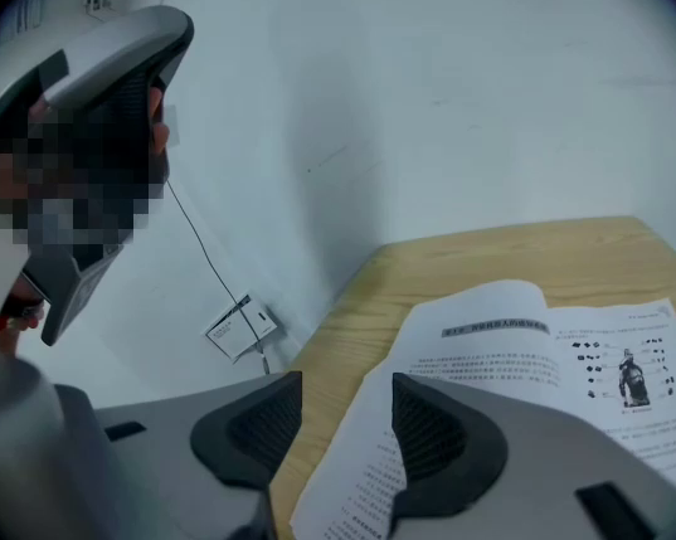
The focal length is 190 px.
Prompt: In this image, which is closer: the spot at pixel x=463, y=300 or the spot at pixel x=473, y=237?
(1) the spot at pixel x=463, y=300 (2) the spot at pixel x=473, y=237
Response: 1

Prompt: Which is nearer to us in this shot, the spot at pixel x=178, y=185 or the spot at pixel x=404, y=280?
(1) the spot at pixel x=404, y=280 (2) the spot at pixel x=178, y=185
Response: 1

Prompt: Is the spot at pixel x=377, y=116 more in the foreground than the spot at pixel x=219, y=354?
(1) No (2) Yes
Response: 2

